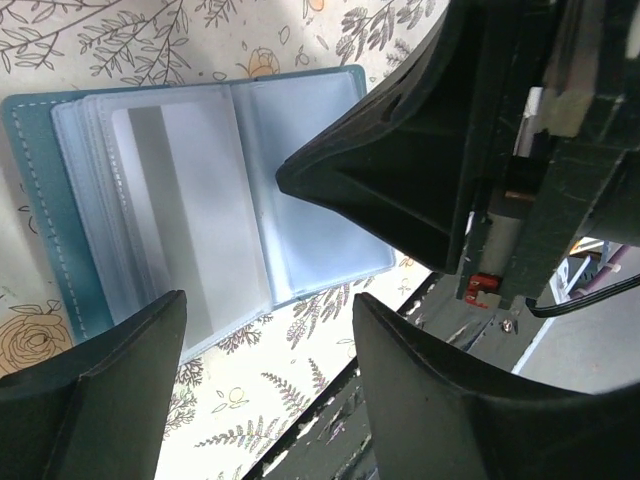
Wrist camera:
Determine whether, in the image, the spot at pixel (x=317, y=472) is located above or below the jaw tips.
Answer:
below
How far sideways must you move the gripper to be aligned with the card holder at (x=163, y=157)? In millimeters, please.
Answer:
left by 37 mm
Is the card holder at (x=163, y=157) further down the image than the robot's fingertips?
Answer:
no
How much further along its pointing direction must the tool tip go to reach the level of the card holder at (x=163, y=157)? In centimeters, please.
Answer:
about 3.8 cm
